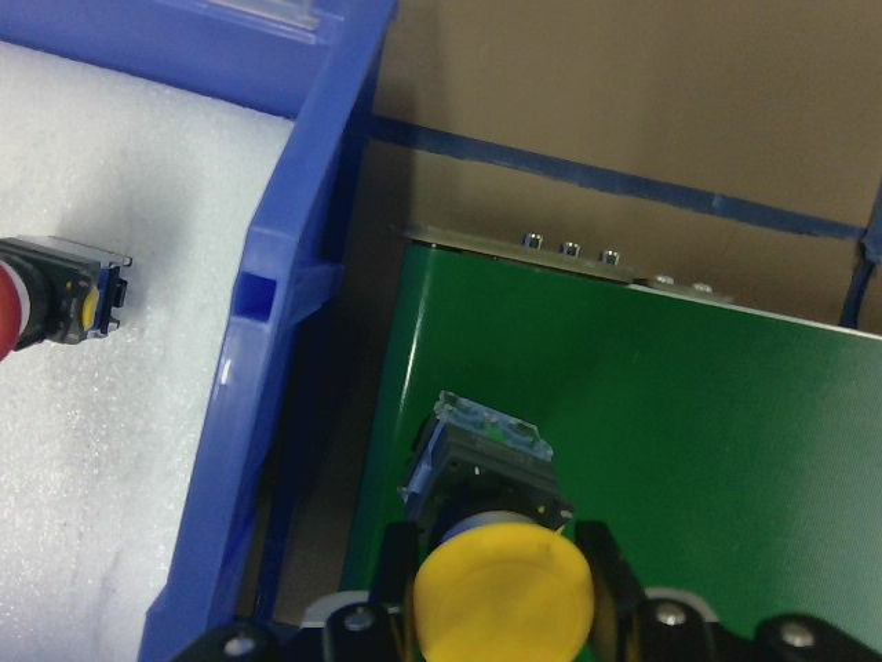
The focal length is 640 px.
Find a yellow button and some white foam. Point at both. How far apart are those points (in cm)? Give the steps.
Yellow button: at (503, 593), depth ≈ 12.8 cm
White foam: at (139, 168), depth ≈ 25.6 cm
Offset across the image ≈ 17.8 cm
Depth offset = 25.6 - 12.8 = 12.8 cm
Distance = sqrt(offset across the image^2 + depth offset^2) = sqrt(17.8^2 + 12.8^2) = 21.9 cm
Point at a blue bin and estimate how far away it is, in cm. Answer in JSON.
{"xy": [265, 76], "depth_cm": 23.5}
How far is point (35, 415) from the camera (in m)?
0.27
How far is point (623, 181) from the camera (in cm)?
29.7
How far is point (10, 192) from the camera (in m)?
0.25
